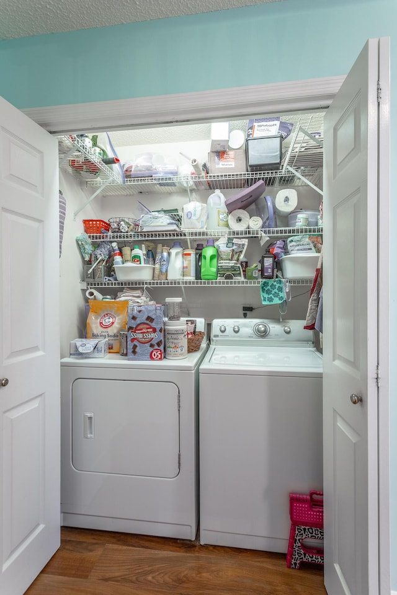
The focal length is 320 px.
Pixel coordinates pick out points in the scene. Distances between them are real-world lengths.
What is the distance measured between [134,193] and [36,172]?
4.04 ft

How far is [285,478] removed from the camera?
1.55 m

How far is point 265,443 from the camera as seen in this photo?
1.57m

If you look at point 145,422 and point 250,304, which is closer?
point 145,422

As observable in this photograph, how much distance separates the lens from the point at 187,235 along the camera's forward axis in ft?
7.54

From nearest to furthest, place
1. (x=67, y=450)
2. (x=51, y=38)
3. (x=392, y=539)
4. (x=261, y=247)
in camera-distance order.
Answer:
1. (x=392, y=539)
2. (x=51, y=38)
3. (x=67, y=450)
4. (x=261, y=247)

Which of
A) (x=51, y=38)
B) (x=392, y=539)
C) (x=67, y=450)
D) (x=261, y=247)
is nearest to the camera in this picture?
(x=392, y=539)

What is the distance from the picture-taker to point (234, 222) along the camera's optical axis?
2246 millimetres

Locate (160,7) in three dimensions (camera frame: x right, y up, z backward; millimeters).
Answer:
(-161, 1222, -1331)

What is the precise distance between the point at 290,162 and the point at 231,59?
942 millimetres

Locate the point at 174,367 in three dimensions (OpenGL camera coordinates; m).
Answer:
(-0.12, -0.37, -1.65)

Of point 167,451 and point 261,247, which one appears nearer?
point 167,451

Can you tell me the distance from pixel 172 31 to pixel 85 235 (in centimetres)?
141

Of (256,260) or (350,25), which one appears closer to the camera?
(350,25)

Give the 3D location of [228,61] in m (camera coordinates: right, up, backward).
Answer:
(0.13, 1.01, -1.34)

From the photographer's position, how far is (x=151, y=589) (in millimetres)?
1396

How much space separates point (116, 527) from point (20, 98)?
225cm

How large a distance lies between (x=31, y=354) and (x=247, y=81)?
1499 millimetres

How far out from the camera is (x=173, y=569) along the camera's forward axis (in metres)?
1.49

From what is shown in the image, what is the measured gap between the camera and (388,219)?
91 centimetres

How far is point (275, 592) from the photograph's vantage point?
137 centimetres

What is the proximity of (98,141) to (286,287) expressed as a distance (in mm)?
1618

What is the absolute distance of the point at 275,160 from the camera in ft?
6.64
